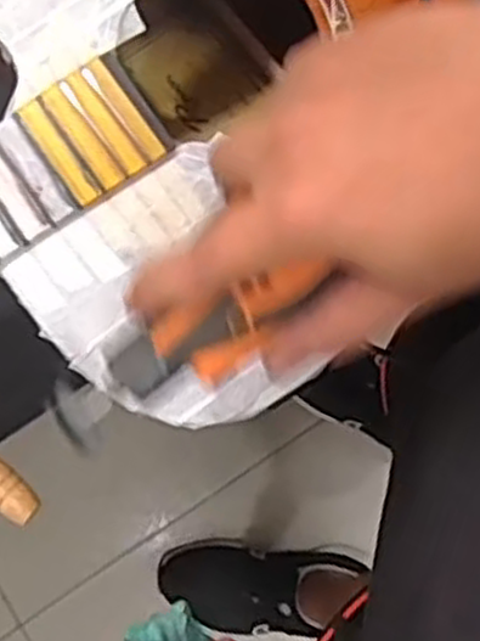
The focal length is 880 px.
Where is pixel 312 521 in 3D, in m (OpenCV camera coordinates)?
(0.093, 0.261, 1.259)

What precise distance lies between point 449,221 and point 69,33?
0.234m

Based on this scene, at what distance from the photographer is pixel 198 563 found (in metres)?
1.189

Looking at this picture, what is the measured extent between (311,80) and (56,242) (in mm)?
171

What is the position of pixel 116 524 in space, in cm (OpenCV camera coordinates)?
(-17.1, 27.1, 124.1)

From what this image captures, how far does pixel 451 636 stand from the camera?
12.35 inches

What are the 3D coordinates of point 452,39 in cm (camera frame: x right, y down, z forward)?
(6.2, -8.2, 25.7)

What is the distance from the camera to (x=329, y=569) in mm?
1171

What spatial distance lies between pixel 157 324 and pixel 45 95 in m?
0.153

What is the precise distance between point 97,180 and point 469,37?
19.7cm

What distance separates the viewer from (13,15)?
406 mm

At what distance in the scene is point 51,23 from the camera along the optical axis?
0.409 metres

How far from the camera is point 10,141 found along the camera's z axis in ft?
1.298

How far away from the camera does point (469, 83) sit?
0.823 feet

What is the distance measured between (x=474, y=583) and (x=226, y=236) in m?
0.135

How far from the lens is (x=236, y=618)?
1190 mm

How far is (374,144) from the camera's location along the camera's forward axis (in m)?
0.255
